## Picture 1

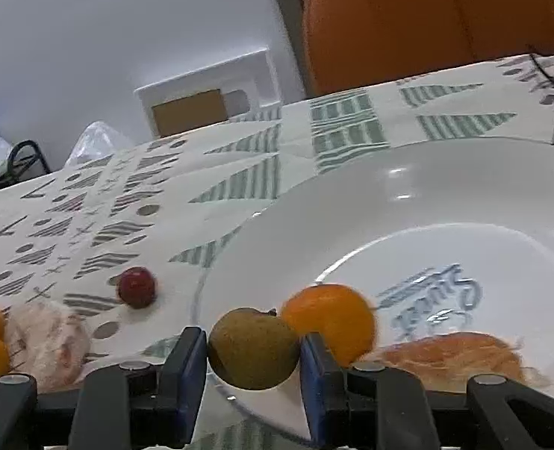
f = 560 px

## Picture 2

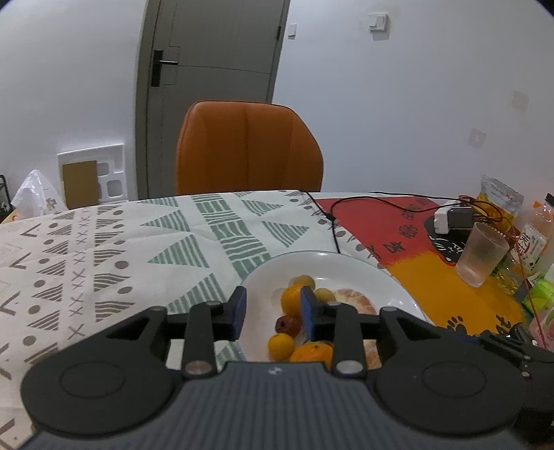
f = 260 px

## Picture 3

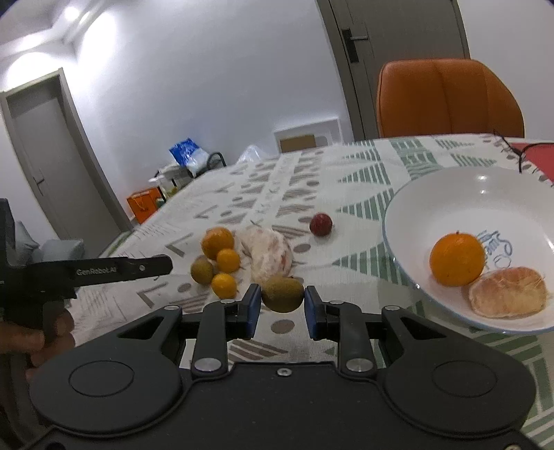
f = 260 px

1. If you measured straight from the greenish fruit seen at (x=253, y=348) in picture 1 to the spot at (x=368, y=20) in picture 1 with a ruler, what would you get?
Around 67.1 cm.
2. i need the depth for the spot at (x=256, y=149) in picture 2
Around 77.2 cm.
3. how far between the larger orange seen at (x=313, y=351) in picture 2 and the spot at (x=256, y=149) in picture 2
Around 68.1 cm.
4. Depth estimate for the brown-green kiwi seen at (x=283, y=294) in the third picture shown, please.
Around 13.2 cm.
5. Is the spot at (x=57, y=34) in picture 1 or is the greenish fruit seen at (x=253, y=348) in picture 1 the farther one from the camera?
The spot at (x=57, y=34) in picture 1.
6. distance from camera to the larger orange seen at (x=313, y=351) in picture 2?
Around 19.6 cm.
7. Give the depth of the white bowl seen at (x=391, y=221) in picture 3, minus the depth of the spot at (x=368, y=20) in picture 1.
-51.4 cm.
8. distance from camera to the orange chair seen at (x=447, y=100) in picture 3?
Around 58.6 cm.
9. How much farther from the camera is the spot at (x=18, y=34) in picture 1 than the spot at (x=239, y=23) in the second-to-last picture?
54.4 cm.
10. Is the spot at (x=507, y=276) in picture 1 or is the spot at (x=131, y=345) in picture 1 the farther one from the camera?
The spot at (x=131, y=345) in picture 1.
